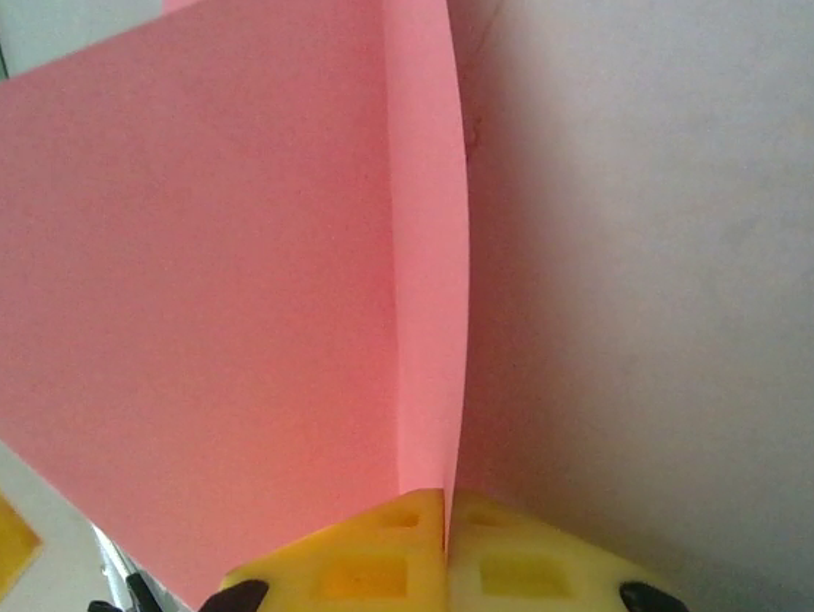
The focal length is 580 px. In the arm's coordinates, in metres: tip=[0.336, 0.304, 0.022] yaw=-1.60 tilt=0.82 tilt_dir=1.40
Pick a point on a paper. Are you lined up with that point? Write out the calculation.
Paper: pixel (221, 221)
Going straight down, the gripper lands at: (480, 494)
Error right in the image ≈ -0.041 m
Error up in the image ≈ 0.045 m
Image right, in the arm's axes = (cos(yaw), sin(yaw)) = (cos(-1.60), sin(-1.60)) = (-0.029, -1.000)
Image up, in the arm's axes = (-sin(yaw), cos(yaw)) = (1.000, -0.029)
Move = error right × image right + error up × image up = -0.041 × (-0.029, -1.000) + 0.045 × (1.000, -0.029) = (0.046, 0.040) m
Target = tip + move = (0.336, 0.304) + (0.046, 0.040) = (0.382, 0.344) m
Length of the move = √(0.046² + 0.040²) = 0.061 m
Lined up (within 0.02 m)? 0.061 ≥ 0.02, so no
